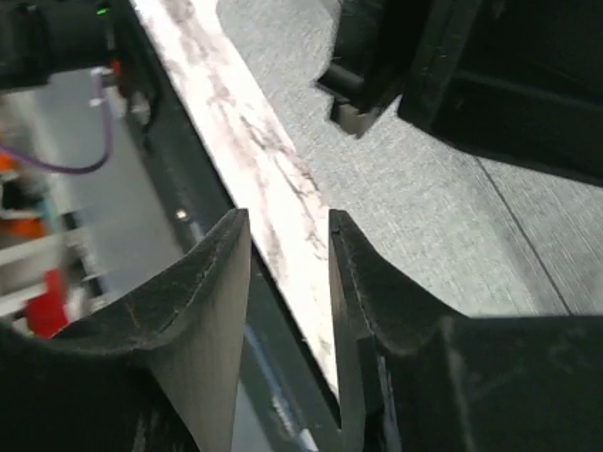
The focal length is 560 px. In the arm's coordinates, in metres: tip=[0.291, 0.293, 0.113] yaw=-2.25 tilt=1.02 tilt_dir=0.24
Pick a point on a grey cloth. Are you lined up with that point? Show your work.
Grey cloth: pixel (501, 238)
Where the gripper would land if lowered vertically: (501, 146)
Error right in the picture ~ 0.004 m
Error up in the picture ~ -0.035 m
Picture right, in the arm's axes = (cos(yaw), sin(yaw)) = (cos(-2.25), sin(-2.25)) = (-0.628, -0.778)
Picture up, in the arm's axes = (-sin(yaw), cos(yaw)) = (0.778, -0.628)
Move = error right * picture right + error up * picture up = 0.004 * (-0.628, -0.778) + (-0.035) * (0.778, -0.628) = (-0.030, 0.019) m
Goal = tip + move = (0.291, 0.293) + (-0.030, 0.019) = (0.261, 0.312) m
Length of the move = sqrt((-0.030)**2 + 0.019**2) = 0.036 m
Lined up (within 0.02 m)? 0.036 >= 0.02, so no
